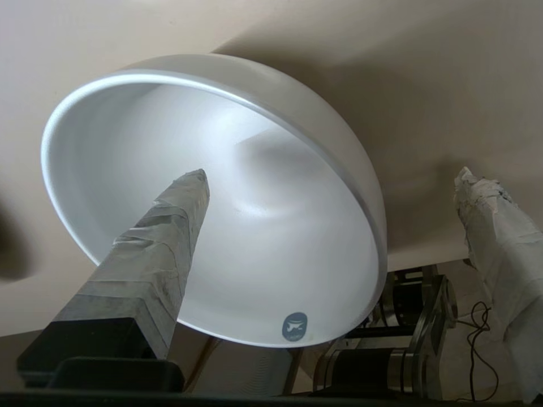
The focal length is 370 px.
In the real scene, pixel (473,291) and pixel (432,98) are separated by 59.2 in, point to point.
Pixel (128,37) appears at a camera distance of 6.1 in.
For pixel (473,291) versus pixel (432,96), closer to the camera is pixel (432,96).
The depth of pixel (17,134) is 8.4 in.
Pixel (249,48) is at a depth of 5.6 in.
